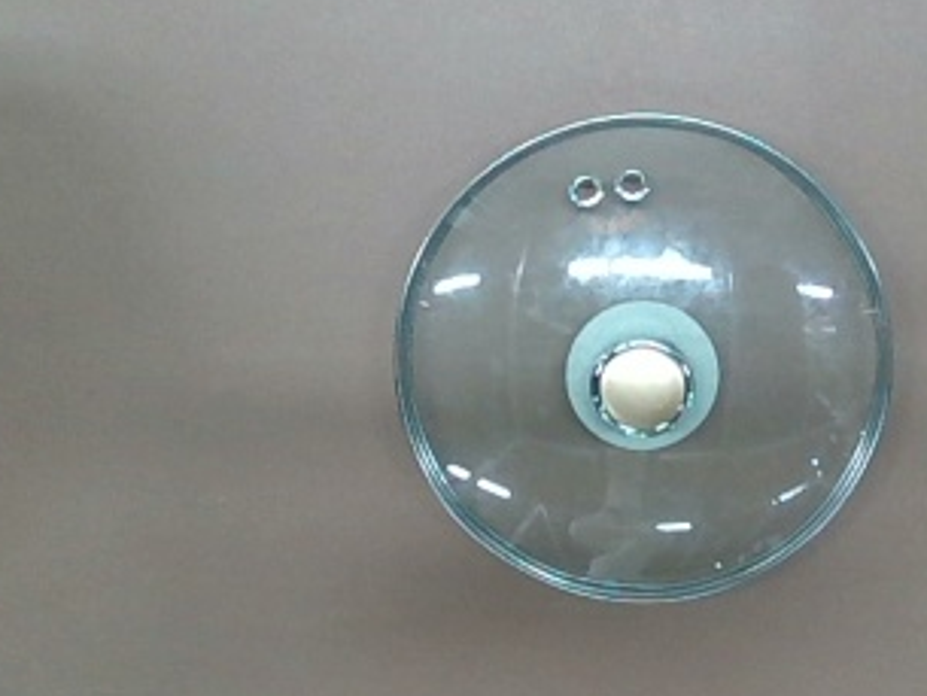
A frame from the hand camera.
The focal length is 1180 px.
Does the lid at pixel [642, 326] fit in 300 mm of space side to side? yes
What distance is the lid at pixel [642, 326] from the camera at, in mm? 538 mm
